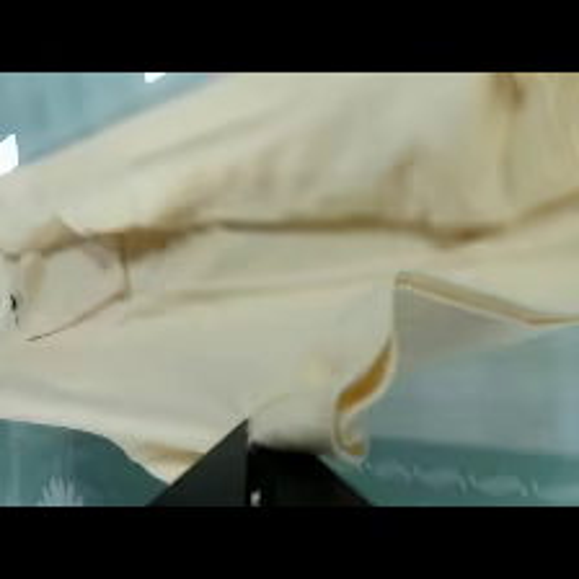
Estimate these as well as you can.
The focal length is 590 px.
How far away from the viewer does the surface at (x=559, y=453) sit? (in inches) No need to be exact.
About 11 in.

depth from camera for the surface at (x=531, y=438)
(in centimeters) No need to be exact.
Maybe 30 cm.

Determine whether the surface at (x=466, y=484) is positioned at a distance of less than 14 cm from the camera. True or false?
False.

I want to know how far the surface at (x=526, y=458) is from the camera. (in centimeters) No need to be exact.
Its depth is about 30 cm.

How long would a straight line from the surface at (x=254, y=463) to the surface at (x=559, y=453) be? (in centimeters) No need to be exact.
Just about 19 cm.

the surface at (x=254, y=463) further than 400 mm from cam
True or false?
False.

